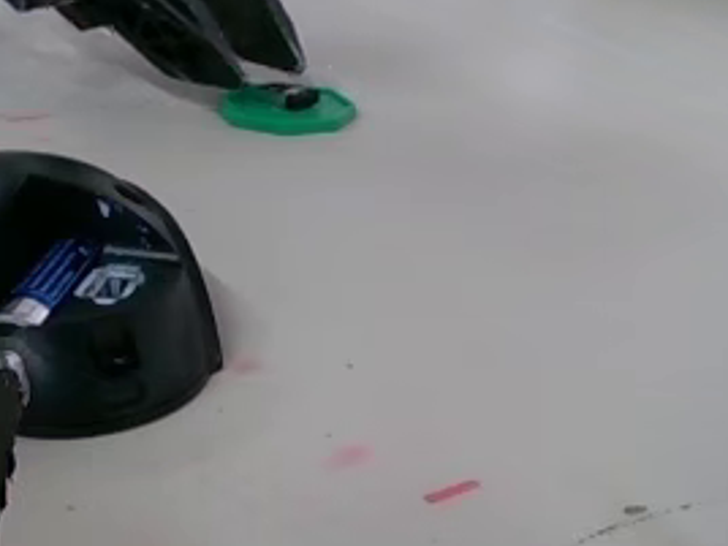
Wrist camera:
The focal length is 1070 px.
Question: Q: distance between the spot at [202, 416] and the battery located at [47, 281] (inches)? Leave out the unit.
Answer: 1.6

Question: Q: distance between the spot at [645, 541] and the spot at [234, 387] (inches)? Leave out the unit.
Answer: 3.2

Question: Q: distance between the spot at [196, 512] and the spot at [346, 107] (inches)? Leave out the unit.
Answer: 8.4

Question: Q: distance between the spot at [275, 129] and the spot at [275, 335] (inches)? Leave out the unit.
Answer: 5.2

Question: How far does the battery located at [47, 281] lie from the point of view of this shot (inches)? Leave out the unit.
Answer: 8.0

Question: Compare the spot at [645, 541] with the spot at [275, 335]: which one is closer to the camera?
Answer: spot at [645, 541]

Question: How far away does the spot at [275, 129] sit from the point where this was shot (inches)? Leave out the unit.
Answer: 13.6

